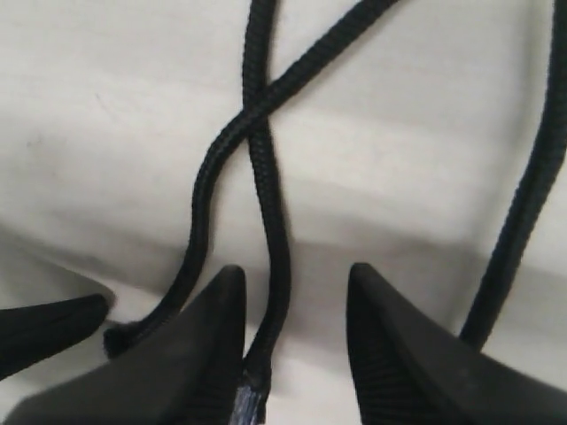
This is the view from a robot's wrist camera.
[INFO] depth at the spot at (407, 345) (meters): 0.076
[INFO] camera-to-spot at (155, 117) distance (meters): 0.140
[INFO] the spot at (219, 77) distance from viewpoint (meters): 0.129
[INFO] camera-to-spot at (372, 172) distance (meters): 0.124
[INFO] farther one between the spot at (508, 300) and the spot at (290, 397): spot at (290, 397)
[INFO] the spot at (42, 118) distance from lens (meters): 0.154
